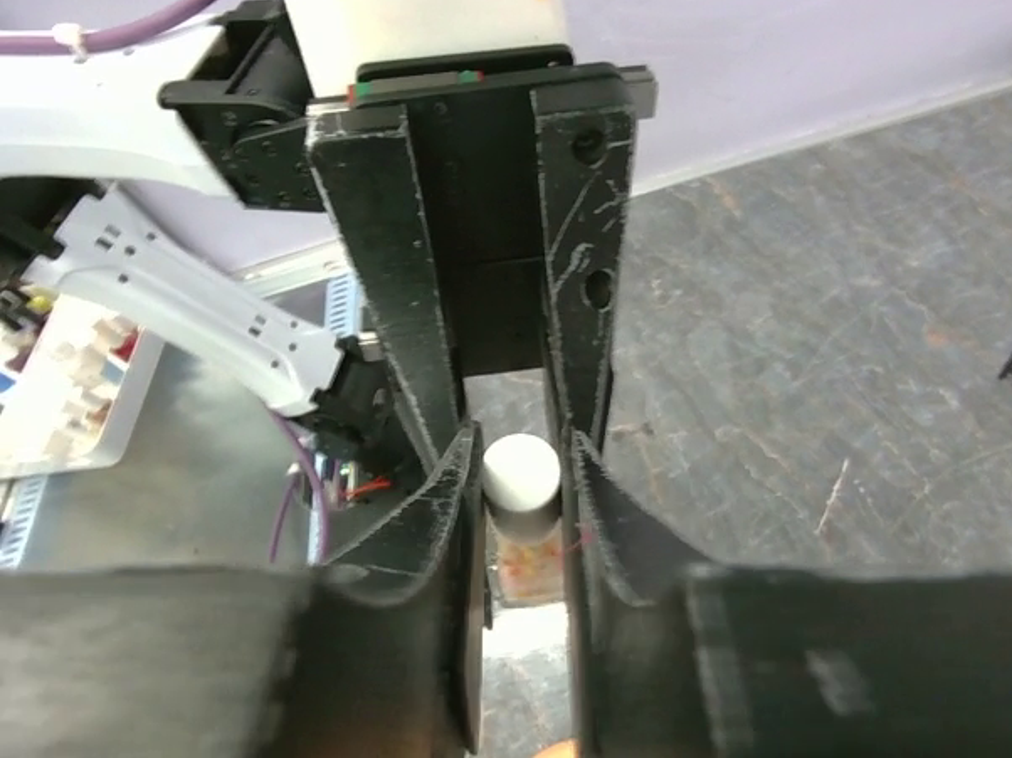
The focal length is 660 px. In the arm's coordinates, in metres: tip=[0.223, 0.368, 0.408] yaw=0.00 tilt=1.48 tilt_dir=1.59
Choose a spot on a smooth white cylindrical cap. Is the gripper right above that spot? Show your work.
Smooth white cylindrical cap: at (521, 464)
Spot straight below the gripper: (663, 697)
Gap right in the image ≈ 0.005 m (as if seen from straight overhead; perspective puts the point's pixel left of the landing spot)
Gap up in the image ≈ -0.014 m (as if seen from straight overhead; perspective puts the point's pixel above the landing spot)
Image right, in the arm's axes = (cos(yaw), sin(yaw)) = (cos(0.00), sin(0.00)) = (1.000, 0.000)
Image up, in the arm's axes = (-sin(yaw), cos(yaw)) = (0.000, 1.000)
Move = gap right × image right + gap up × image up = 0.005 × (1.000, 0.000) + (-0.014) × (0.000, 1.000) = (0.005, -0.014) m
Goal = tip + move = (0.223, 0.368) + (0.005, -0.014) = (0.228, 0.354) m
Length of the move = √(0.005² + (-0.014)²) = 0.015 m
Lined up (within 0.02 m)? 0.015 < 0.02, so yes
